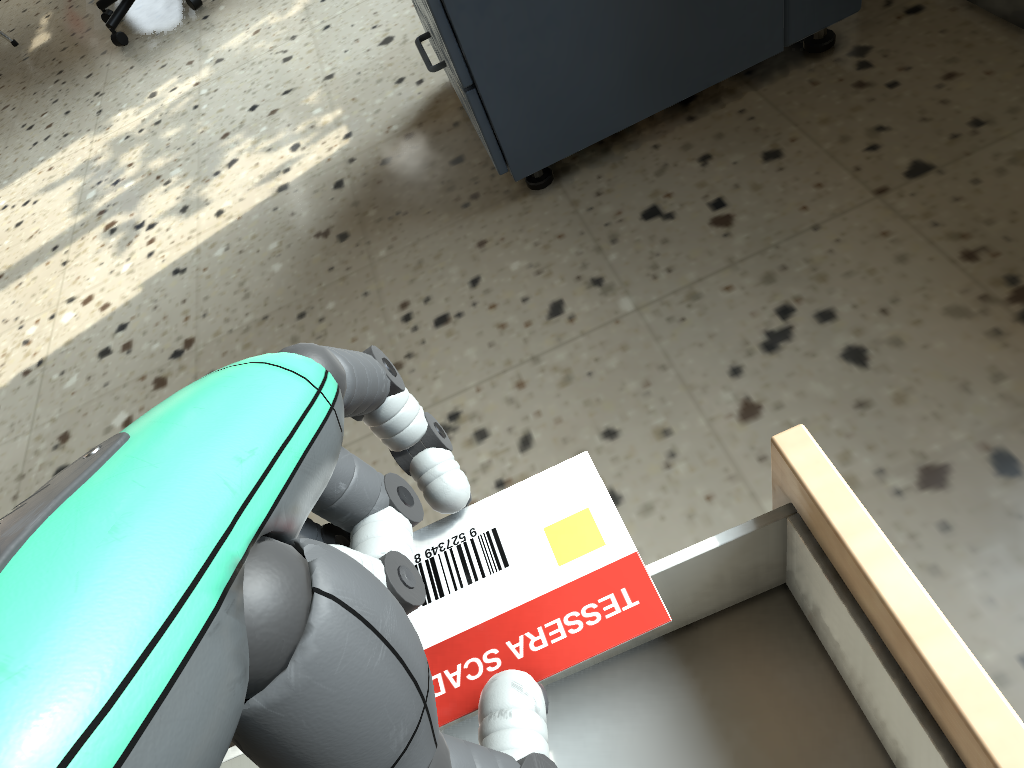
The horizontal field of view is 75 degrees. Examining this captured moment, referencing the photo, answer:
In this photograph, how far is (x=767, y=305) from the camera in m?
0.971

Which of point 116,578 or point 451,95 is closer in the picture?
point 116,578

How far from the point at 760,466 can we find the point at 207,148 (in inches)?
67.32

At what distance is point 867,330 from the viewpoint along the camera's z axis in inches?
35.35

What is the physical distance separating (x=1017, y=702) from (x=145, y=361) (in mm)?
1498

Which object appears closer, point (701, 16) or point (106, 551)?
point (106, 551)

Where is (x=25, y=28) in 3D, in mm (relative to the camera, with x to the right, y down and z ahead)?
(-2329, -1702, 3179)

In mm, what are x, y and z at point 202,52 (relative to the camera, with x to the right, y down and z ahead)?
(-1053, -1128, 2259)

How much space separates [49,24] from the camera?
308.1cm

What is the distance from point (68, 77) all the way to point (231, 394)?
319.9 cm

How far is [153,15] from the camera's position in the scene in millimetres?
2656

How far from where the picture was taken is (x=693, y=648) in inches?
15.76

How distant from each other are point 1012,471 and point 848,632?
597mm

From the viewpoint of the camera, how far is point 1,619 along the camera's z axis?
2.72 inches

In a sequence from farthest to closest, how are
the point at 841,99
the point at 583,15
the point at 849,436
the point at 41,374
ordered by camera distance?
the point at 41,374 → the point at 841,99 → the point at 583,15 → the point at 849,436

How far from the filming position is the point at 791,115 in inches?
46.23

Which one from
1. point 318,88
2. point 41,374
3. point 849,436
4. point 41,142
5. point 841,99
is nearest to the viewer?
point 849,436

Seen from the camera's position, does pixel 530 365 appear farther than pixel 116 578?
Yes

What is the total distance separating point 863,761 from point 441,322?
36.62 inches

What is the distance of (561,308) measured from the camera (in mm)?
1097

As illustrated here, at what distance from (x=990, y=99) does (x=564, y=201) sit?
0.695 metres

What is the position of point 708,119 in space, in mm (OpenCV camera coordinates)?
(367, -494, 1239)

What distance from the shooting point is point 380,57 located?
1812 mm
